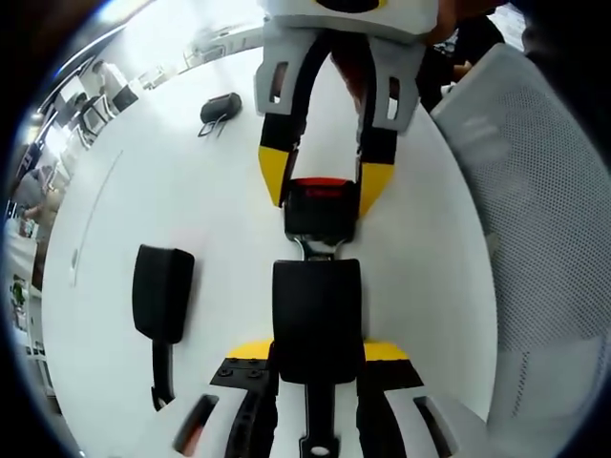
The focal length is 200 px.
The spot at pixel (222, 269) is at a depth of 141 mm.
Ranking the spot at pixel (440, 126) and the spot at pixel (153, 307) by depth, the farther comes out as the spot at pixel (440, 126).
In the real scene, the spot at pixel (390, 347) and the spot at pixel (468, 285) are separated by 100 mm, point to point.
